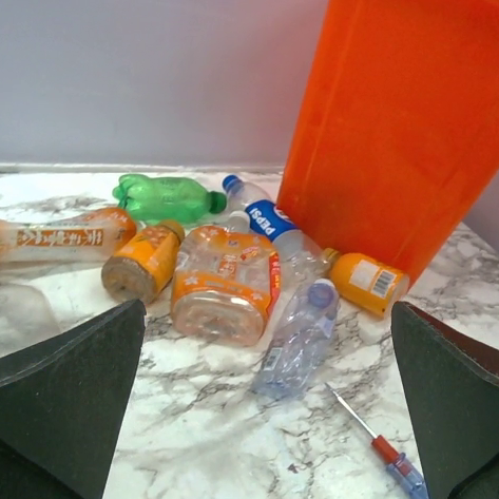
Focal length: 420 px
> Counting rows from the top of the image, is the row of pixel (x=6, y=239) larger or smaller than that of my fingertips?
smaller
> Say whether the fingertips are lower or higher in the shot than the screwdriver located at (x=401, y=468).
higher
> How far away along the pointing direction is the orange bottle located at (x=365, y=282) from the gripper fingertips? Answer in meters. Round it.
0.23m
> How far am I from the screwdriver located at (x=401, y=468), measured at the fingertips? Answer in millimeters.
313mm
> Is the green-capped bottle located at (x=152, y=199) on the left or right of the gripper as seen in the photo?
left
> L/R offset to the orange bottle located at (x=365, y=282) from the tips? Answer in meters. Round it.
0.11m to the right
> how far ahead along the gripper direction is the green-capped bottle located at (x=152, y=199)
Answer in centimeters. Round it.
32cm
